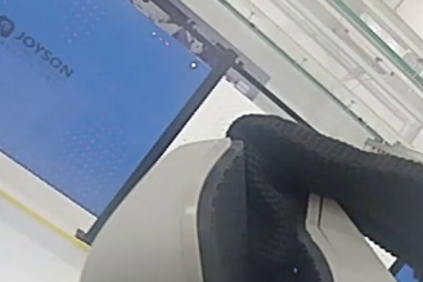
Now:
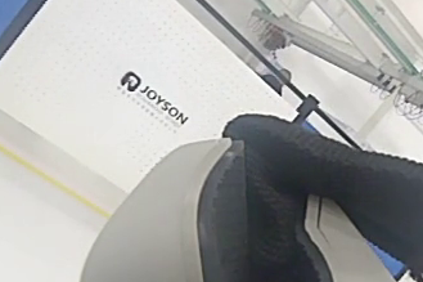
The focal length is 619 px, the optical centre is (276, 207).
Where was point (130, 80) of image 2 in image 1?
hidden
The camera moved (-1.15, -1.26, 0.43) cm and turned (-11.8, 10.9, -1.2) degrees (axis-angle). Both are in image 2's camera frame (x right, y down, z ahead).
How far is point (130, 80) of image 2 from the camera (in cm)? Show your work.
Match in image 1: hidden, so can't triangulate
Depth ≈ 304.7 cm
